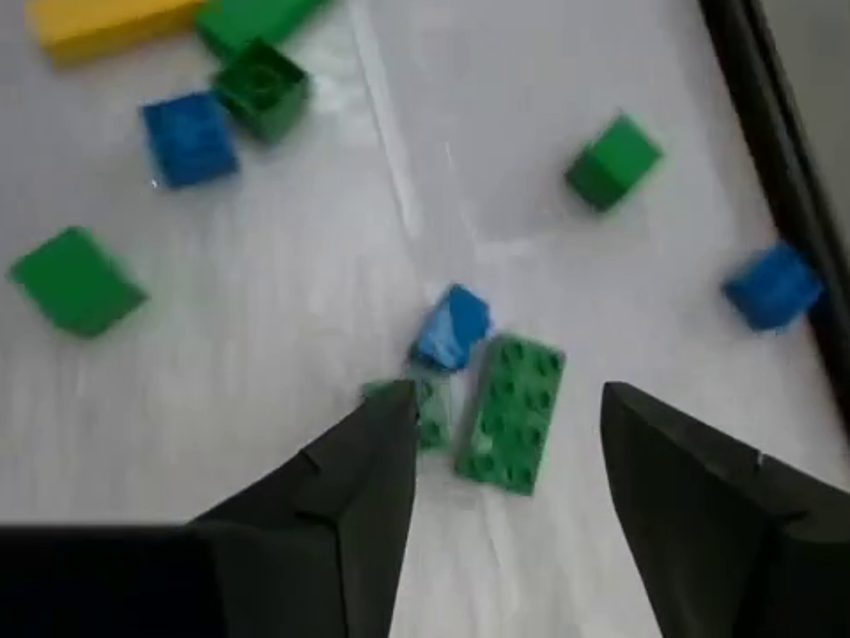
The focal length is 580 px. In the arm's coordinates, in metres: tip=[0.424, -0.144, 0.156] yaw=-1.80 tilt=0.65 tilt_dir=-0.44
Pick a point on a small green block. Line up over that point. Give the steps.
Small green block: at (503, 454)
Going straight down, the gripper lands at: (420, 457)
Error right in the image ≈ 0.033 m
Error up in the image ≈ 0.000 m
Image right, in the arm's axes = (cos(yaw), sin(yaw)) = (cos(-1.80), sin(-1.80)) = (-0.227, -0.974)
Image up, in the arm's axes = (-sin(yaw), cos(yaw)) = (0.974, -0.227)
Move = error right · image right + error up · image up = 0.033 · (-0.227, -0.974) + 0.000 · (0.974, -0.227) = (-0.007, -0.032) m
New position = tip + move = (0.424, -0.144) + (-0.007, -0.032) = (0.417, -0.176) m
Distance to move = √((-0.007)² + (-0.032)²) = 0.033 m
Lined up before the move (within 0.02 m)? 0.033 ≥ 0.02, so no
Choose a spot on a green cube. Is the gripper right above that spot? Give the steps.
Green cube: at (432, 383)
Going straight down, the gripper lands at: (420, 457)
Error right in the image ≈ 0.003 m
Error up in the image ≈ 0.030 m
Image right, in the arm's axes = (cos(yaw), sin(yaw)) = (cos(-1.80), sin(-1.80)) = (-0.227, -0.974)
Image up, in the arm's axes = (-sin(yaw), cos(yaw)) = (0.974, -0.227)
Move = error right · image right + error up · image up = 0.003 · (-0.227, -0.974) + 0.030 · (0.974, -0.227) = (0.029, -0.010) m
New position = tip + move = (0.424, -0.144) + (0.029, -0.010) = (0.453, -0.154) m
Distance to move = √(0.029² + (-0.010)²) = 0.031 m
Lined up (within 0.02 m)? 0.031 ≥ 0.02, so no
